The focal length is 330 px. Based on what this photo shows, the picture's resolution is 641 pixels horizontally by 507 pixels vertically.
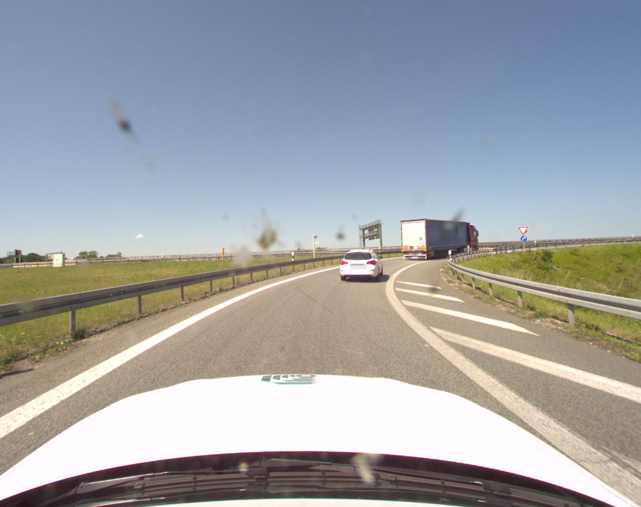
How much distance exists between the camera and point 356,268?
14.9 m

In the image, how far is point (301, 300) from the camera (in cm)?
990

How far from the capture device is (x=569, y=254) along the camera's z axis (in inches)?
1735

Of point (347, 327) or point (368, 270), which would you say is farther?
point (368, 270)

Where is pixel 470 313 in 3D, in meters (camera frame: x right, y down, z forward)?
(3.48, 1.40, 8.38)

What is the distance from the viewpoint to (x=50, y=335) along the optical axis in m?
5.69

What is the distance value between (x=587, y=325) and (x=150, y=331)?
8403 mm

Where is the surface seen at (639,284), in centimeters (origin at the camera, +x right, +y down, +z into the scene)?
(3257, 315, 3858)

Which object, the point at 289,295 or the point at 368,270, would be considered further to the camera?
the point at 368,270

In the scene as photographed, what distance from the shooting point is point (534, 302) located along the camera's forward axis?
407 inches

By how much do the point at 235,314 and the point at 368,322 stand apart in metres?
2.97

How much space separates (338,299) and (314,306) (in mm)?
1386

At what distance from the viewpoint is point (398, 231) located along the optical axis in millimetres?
34828

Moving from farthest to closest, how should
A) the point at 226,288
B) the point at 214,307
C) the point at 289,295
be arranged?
1. the point at 226,288
2. the point at 289,295
3. the point at 214,307

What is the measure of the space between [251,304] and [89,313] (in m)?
3.94

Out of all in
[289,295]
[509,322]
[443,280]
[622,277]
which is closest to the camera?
[509,322]

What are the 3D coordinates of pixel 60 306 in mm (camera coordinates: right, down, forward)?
(-4641, 939, 5489)

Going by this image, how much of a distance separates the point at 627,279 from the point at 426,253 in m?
20.1

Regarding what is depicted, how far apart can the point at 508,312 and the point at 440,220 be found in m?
29.1

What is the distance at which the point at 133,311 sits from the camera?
776 cm

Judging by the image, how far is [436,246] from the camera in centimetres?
3543

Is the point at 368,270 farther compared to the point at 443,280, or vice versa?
the point at 443,280

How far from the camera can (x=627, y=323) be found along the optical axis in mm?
7902
